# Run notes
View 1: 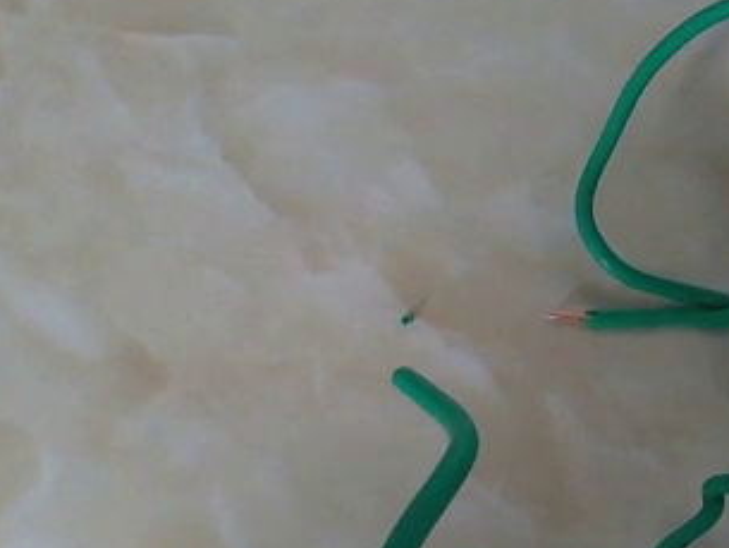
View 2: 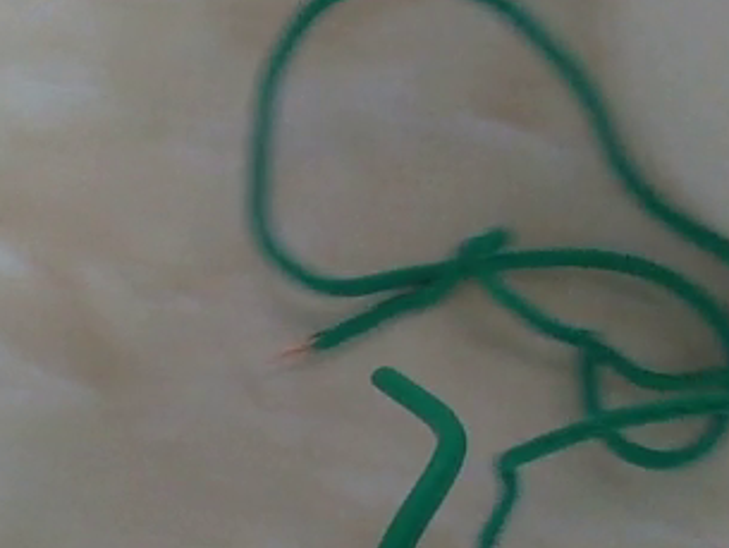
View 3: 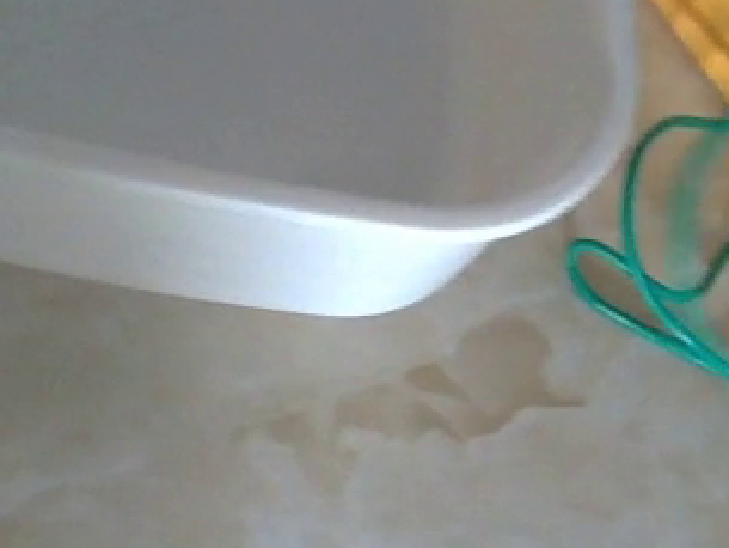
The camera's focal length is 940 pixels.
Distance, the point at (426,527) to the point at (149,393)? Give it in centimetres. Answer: about 6.7 cm
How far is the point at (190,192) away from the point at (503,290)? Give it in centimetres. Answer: about 10.6 cm
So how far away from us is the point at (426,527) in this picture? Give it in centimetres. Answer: about 20.4 cm
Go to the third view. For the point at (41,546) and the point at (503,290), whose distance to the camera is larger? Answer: the point at (503,290)
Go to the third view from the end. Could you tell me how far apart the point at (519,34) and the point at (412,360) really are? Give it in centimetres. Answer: about 6.7 cm
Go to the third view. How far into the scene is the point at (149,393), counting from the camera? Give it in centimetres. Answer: about 20.0 cm
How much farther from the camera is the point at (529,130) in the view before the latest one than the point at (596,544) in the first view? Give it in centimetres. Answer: 2.2 cm
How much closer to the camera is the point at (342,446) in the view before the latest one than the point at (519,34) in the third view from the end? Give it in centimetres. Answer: 3.4 cm
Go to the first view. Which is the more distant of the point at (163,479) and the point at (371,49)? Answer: the point at (371,49)
